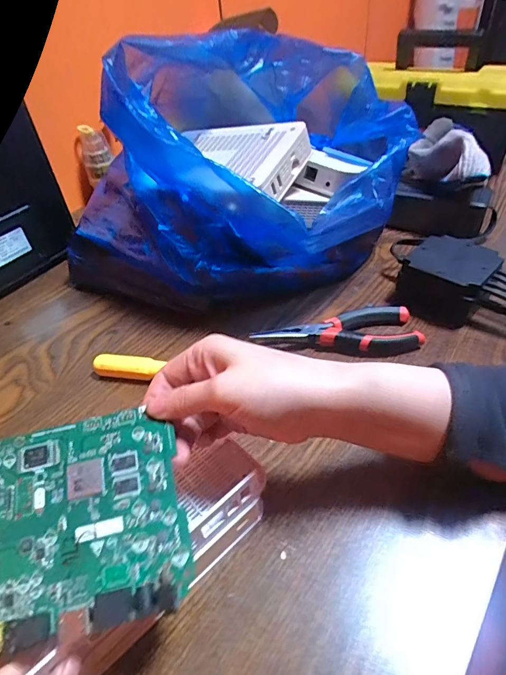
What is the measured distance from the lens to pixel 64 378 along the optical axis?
407 millimetres

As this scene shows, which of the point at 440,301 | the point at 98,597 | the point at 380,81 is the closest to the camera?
the point at 98,597

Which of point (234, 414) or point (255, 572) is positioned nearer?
point (234, 414)

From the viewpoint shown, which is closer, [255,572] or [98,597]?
[98,597]

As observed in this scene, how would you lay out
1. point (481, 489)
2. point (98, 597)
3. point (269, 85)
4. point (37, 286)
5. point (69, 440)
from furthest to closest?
point (37, 286)
point (269, 85)
point (481, 489)
point (69, 440)
point (98, 597)

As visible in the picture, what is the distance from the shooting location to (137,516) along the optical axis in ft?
0.750

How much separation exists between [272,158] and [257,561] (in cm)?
38.8

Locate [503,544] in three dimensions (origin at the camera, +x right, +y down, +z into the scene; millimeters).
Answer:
(166, 137, 279)

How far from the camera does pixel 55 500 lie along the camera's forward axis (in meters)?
0.233

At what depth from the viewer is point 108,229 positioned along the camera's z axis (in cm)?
46.6

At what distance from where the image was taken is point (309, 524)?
28.9 centimetres

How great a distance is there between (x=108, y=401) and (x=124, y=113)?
26.0 cm

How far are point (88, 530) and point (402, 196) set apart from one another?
1.615 feet

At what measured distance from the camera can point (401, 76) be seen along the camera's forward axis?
552 millimetres

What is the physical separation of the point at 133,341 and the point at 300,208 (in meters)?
0.221

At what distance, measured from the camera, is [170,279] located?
435 millimetres

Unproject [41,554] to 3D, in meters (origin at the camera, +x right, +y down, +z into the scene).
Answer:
(-0.111, 0.113, 0.221)

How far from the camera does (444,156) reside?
18.71 inches

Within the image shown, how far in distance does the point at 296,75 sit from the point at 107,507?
0.466m

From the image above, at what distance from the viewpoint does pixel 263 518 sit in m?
0.294

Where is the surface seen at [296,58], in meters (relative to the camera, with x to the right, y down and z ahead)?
(0.046, -0.295, 0.446)

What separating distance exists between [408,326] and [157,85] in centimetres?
42.6

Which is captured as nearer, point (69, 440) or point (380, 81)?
point (69, 440)
